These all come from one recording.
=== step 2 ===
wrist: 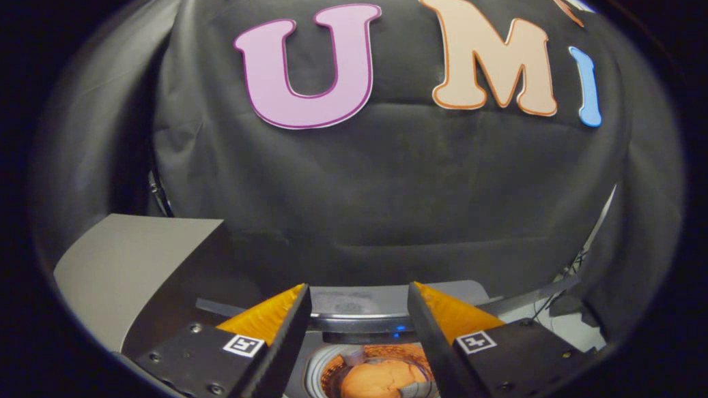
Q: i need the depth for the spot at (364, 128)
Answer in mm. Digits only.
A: 350
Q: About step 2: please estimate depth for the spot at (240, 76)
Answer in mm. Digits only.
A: 324
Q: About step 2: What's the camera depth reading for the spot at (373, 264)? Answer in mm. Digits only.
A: 490
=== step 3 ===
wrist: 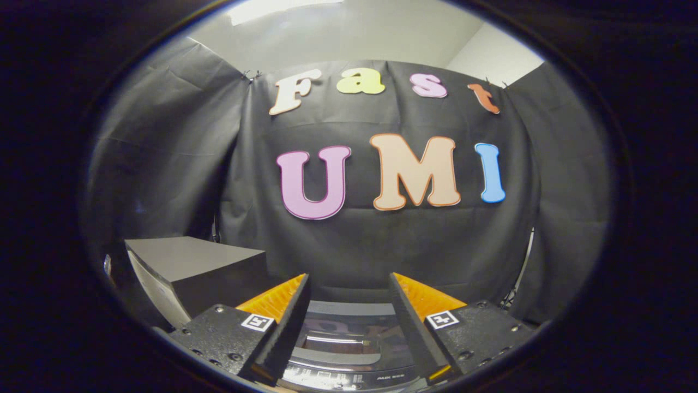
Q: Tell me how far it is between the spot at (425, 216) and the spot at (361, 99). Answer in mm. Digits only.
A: 463
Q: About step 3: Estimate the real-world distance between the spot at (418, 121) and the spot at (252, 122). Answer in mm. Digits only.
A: 584
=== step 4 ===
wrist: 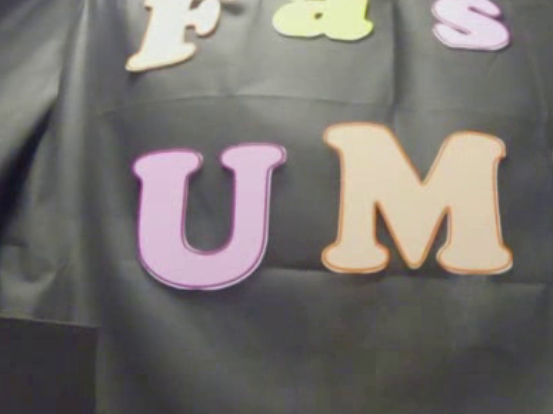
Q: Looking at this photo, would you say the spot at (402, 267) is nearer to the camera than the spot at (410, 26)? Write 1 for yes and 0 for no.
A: 1
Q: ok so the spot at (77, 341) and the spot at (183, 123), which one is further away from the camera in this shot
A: spot at (183, 123)
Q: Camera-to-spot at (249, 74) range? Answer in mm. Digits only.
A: 714
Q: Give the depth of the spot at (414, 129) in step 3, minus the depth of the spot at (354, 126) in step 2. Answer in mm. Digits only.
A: 108
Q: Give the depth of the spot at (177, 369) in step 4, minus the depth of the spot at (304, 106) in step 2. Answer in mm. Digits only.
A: 237
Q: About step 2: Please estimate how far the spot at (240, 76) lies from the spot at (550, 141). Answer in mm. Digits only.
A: 633
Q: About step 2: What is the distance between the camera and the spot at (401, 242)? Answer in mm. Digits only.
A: 458
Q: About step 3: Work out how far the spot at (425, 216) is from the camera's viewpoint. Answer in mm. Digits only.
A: 451
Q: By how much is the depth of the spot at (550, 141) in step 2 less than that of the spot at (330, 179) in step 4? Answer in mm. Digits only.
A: 317
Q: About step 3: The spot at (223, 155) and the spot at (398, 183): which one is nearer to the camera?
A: spot at (398, 183)
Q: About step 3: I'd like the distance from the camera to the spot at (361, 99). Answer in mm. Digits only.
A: 489
